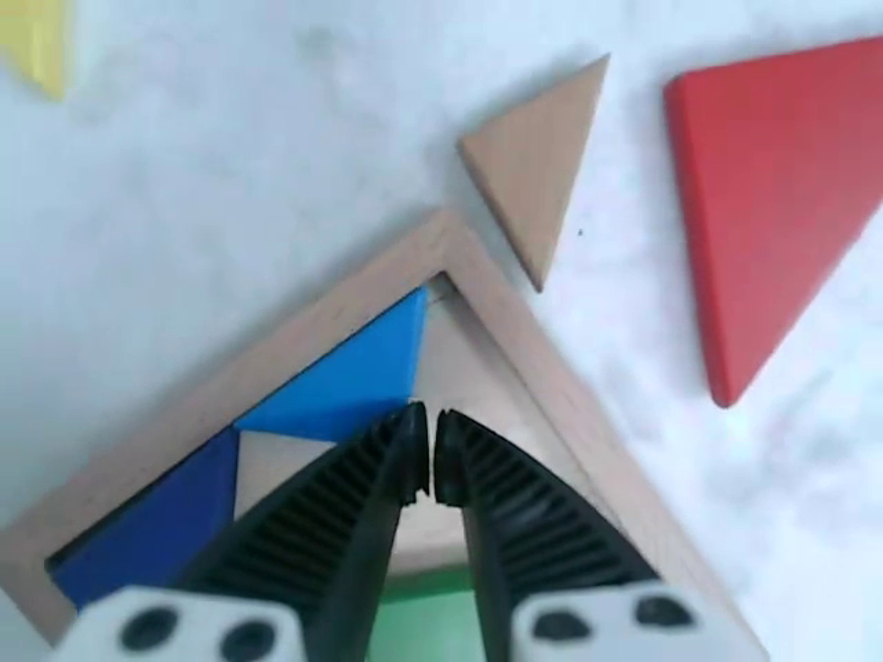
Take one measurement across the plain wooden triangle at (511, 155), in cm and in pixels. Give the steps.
Actual span ≈ 2.4 cm
Opposite edges: (458, 140), (576, 175)
Span in pixels = √((576 − 458)² + (175 − 140)²) = 123 px
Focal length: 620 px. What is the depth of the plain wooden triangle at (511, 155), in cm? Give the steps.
Depth = focal length × actual span ÷ span in pixels = 620 × 2.4 ÷ 123 = 12.1 cm
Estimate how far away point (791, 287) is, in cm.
12.6
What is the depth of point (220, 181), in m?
0.120
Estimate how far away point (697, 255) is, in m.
0.127
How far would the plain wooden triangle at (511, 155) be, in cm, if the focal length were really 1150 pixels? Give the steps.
Depth = focal length × actual span ÷ span in pixels = 1150 × 2.4 ÷ 123 = 22.4 cm
